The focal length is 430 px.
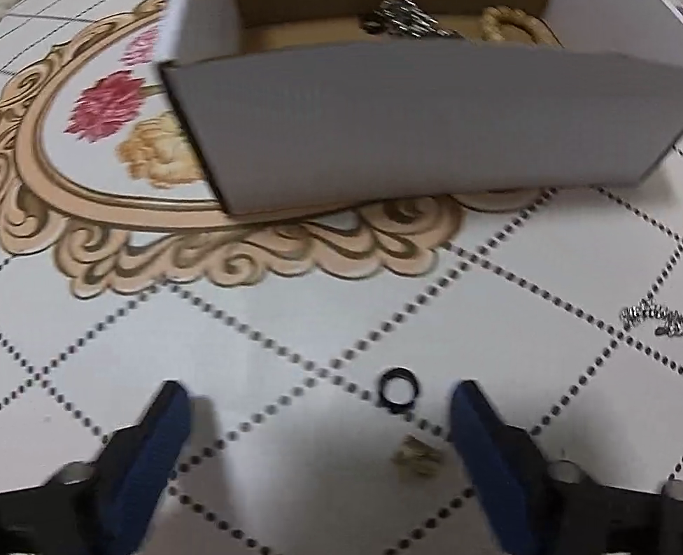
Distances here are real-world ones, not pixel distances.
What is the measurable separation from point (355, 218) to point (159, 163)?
0.084 metres

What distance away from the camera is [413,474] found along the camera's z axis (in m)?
0.118

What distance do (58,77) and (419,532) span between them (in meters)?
0.281

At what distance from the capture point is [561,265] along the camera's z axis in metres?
0.143

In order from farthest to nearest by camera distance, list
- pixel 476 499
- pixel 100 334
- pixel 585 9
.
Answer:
1. pixel 585 9
2. pixel 100 334
3. pixel 476 499

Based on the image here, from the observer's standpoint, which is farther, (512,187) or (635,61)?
(512,187)

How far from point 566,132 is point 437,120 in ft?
0.158

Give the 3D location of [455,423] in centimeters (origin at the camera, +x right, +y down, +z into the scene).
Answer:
(3.1, 3.9, 10.9)

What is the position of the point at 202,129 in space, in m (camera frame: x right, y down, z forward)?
(-0.037, -0.040, 0.107)

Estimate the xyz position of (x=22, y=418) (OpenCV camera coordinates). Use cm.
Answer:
(-11.8, 5.4, 12.2)

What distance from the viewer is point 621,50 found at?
0.468ft

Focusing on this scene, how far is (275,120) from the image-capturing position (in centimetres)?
10.8

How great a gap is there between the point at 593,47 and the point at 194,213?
0.199 m

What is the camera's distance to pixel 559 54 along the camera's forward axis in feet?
0.296

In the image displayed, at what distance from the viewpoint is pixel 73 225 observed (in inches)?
5.99

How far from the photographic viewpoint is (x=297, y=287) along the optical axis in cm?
14.1

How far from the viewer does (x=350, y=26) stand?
18.9cm

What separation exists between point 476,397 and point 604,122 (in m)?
0.098

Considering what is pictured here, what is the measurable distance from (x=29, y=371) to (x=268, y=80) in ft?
0.444

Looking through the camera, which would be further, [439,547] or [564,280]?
[564,280]

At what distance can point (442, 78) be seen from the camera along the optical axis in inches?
3.90

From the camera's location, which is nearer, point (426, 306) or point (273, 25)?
point (426, 306)

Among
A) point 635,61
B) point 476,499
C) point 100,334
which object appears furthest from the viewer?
point 100,334
